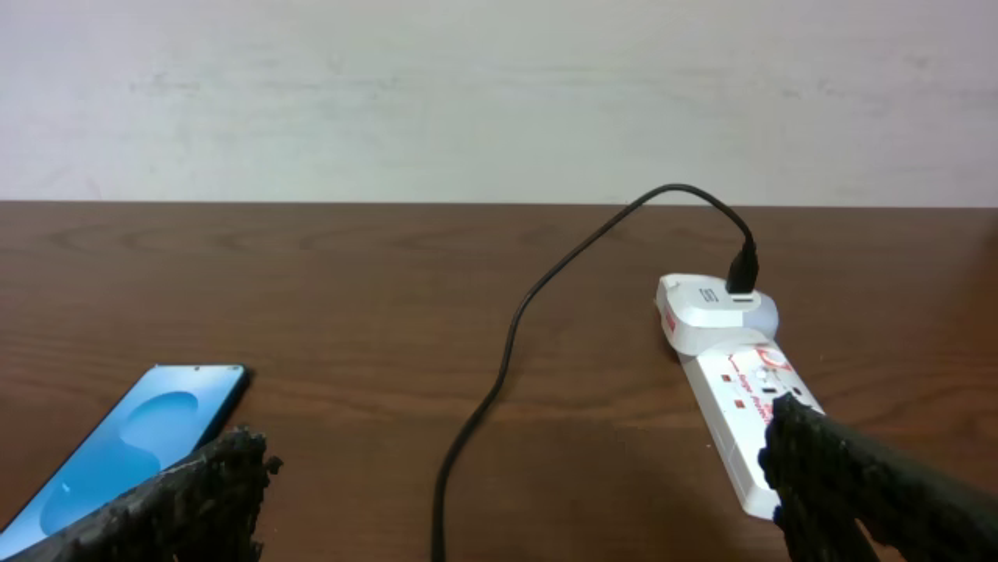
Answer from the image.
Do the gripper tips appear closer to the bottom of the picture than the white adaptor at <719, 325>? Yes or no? yes
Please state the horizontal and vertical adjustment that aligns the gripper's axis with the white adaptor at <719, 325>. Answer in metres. 0.144 m right and 0.091 m down
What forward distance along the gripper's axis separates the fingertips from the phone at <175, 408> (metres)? 0.189 m
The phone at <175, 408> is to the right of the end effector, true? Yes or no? no
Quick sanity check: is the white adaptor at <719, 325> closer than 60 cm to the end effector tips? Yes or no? yes
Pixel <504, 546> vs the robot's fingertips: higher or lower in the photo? lower
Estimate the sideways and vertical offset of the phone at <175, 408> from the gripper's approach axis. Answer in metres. 0.209 m left and 0.141 m down
